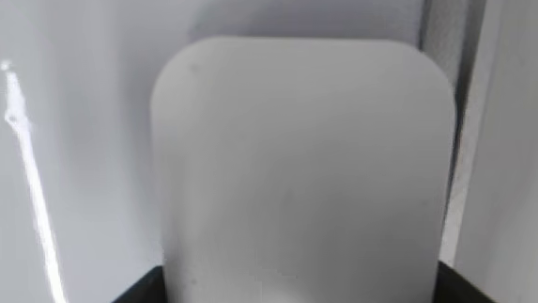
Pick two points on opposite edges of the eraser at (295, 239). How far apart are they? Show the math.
Physical size ≈ 5.9 cm
Opposite edges: (163, 239), (440, 239)
Apparent size = 440 − 163 = 277 px
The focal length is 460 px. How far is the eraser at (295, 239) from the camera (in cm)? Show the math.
Distance = focal length × physical size / apparent size = 460 × 5.9 / 277 = 9.8 cm
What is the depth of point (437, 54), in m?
0.122
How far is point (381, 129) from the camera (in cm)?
9.0
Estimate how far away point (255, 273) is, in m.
0.098
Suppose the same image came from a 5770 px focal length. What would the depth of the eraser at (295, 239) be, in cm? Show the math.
Distance = focal length × physical size / apparent size = 5770 × 5.9 / 277 = 122.9 cm
